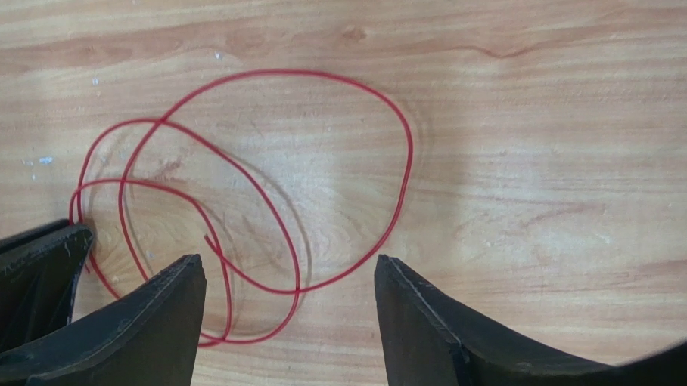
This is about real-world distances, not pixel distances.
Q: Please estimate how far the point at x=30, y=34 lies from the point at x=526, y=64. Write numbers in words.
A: twenty-four centimetres
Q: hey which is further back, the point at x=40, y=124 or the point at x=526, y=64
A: the point at x=40, y=124
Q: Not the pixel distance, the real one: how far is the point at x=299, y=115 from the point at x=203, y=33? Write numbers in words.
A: six centimetres
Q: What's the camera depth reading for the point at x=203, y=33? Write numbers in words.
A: twenty-two centimetres
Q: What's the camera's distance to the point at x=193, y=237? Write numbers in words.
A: twenty-four centimetres
